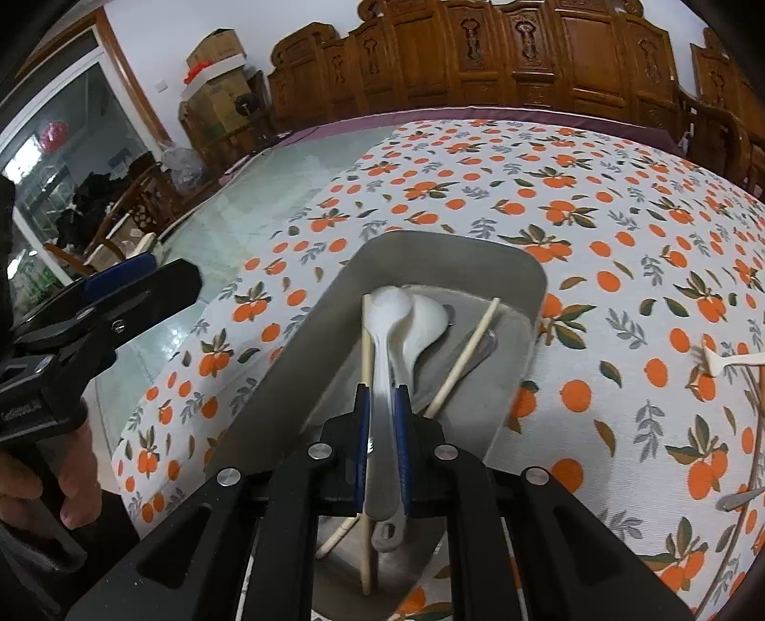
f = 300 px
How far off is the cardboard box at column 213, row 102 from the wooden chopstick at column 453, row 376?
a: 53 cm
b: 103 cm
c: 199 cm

c

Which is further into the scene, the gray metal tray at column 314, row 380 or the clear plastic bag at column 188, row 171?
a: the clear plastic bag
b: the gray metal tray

a

